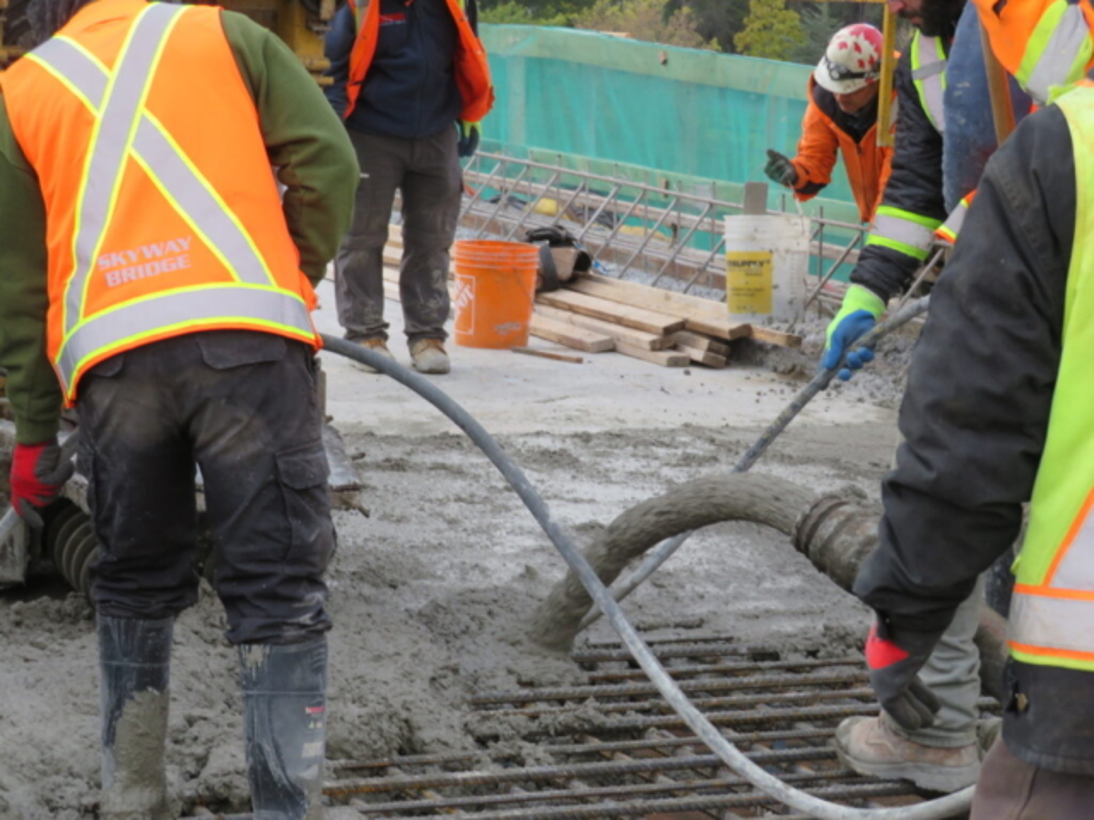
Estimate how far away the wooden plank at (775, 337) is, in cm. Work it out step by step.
Endpoints: (750, 331), (801, 342)
Physical size ≈ 28.9 cm
Size in the image = √((801 - 750)² + (342 - 331)²) = 52 px
Focal length ≈ 2770 px
Distance from the camera = focal length · physical size / size in the image = 2770 · 28.9 / 52 = 1539.5 cm
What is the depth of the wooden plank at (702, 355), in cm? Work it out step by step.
Endpoints: (677, 349), (726, 364)
Physical size ≈ 28.9 cm
Size in the image = √((726 - 677)² + (364 - 349)²) = 51 px
Distance from the camera = focal length · physical size / size in the image = 2770 · 28.9 / 51 = 1569.7 cm
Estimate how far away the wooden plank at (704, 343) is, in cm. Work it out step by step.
Endpoints: (672, 334), (730, 349)
Physical size ≈ 34.1 cm
Size in the image = √((730 - 672)² + (349 - 334)²) = 60 px
Distance from the camera = focal length · physical size / size in the image = 2770 · 34.1 / 60 = 1574.3 cm
